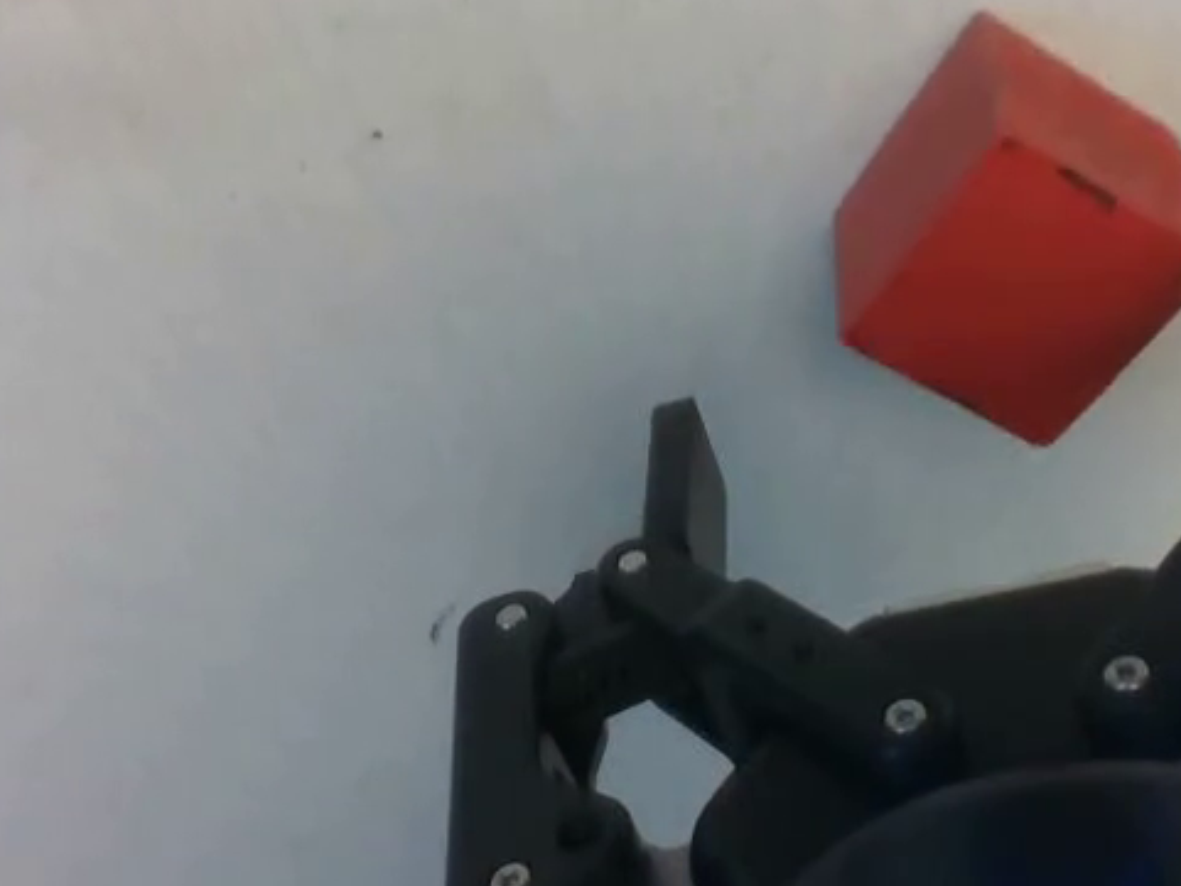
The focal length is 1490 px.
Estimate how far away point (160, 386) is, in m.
0.344
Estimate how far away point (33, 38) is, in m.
0.291
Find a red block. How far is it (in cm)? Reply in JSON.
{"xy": [1029, 227], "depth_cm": 25.2}
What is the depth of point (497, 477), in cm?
35.8
